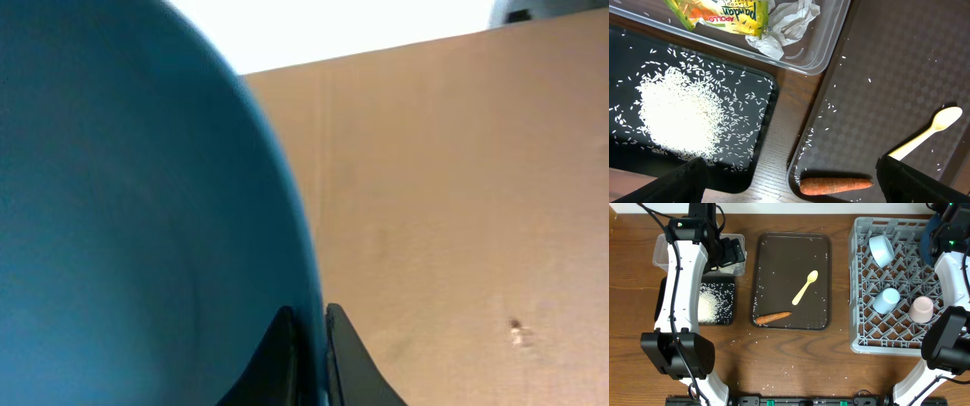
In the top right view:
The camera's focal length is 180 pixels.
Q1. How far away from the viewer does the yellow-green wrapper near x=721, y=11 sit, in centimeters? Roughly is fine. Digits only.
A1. 22

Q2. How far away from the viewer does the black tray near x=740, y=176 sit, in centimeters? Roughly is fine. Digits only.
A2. 31

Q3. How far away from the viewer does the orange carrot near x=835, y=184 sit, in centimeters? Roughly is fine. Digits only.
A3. 32

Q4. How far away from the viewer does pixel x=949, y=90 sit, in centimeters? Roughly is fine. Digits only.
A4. 31

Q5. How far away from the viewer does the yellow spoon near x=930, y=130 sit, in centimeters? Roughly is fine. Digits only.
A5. 32

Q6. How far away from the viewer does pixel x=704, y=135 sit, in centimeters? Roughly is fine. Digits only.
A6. 29

